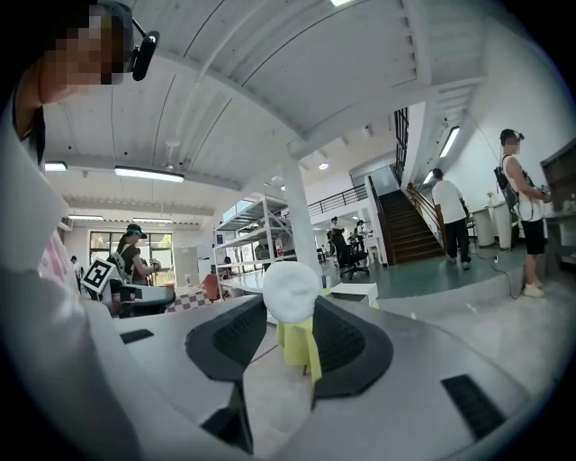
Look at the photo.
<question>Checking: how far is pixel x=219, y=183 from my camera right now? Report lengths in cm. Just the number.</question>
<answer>284.1</answer>
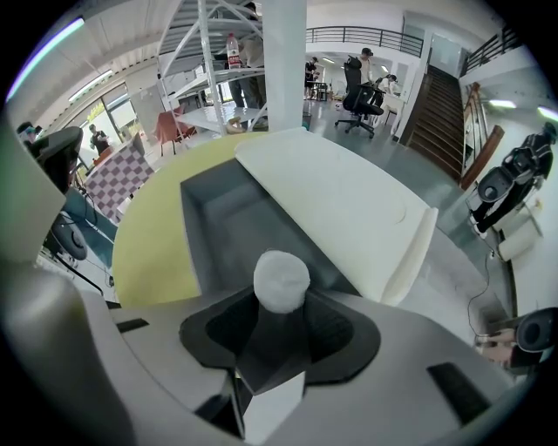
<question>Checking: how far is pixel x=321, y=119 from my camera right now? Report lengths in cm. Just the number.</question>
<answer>213.4</answer>
